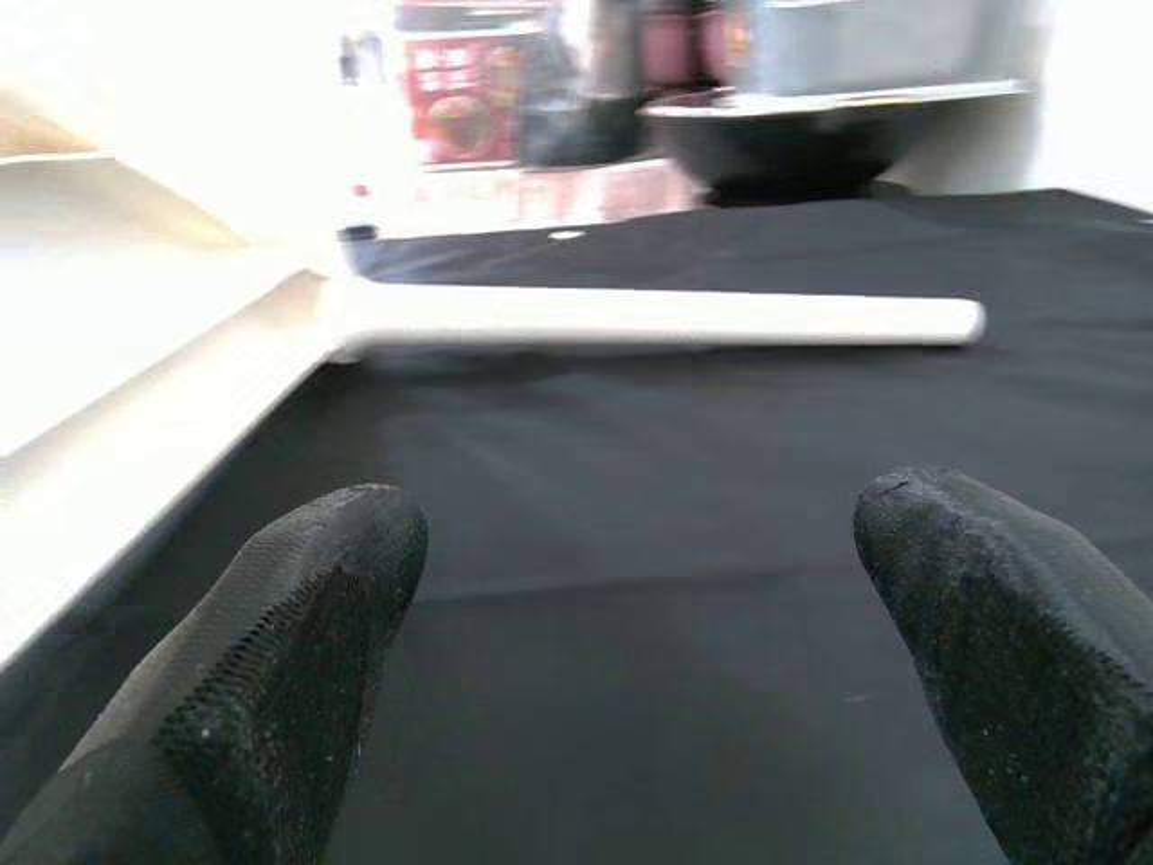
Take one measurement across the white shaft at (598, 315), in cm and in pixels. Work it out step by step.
Actual span ≈ 37.0 cm
Endpoints: (339, 315), (984, 315)
Span in pixels = 984 - 339 = 645 px
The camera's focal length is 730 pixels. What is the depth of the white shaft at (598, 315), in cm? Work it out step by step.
Distance from the camera = focal length · actual span / span in pixels = 730 · 37.0 / 645 = 41.9 cm
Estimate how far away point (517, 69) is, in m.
1.02
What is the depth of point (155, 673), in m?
0.06
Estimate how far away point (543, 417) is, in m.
0.37
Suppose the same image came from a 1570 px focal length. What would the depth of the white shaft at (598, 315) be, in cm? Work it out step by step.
Distance from the camera = focal length · actual span / span in pixels = 1570 · 37.0 / 645 = 90.1 cm
